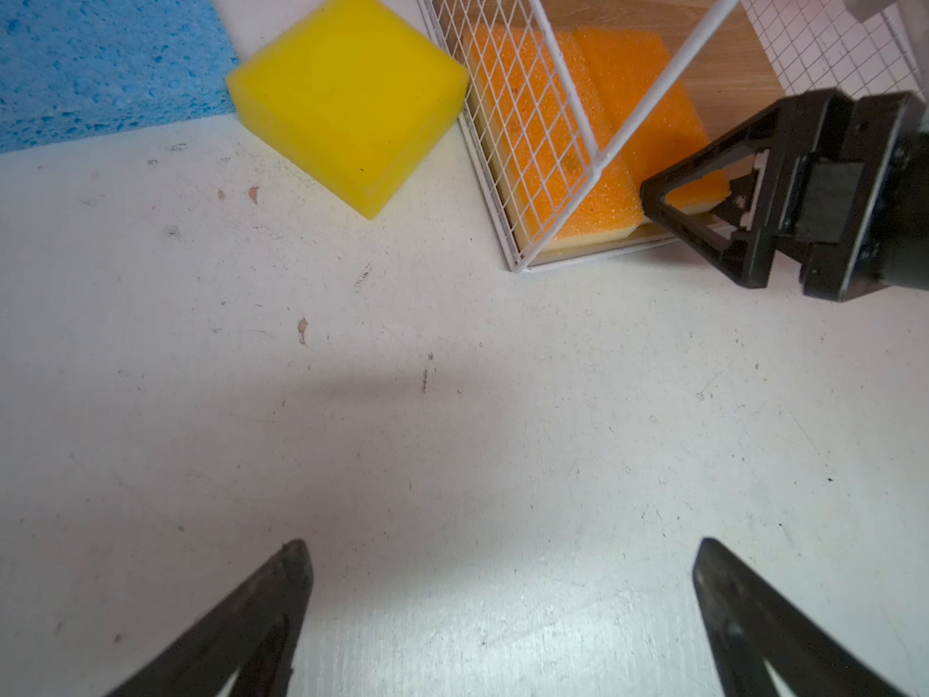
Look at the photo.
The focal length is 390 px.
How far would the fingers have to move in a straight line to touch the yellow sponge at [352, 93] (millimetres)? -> Approximately 190 millimeters.
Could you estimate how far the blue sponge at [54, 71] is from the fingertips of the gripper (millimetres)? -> About 235 millimeters.
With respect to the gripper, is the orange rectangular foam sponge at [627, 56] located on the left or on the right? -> My answer: right.
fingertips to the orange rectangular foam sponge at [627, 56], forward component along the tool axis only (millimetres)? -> 224 millimeters.
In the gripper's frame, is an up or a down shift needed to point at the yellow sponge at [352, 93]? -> Go up.
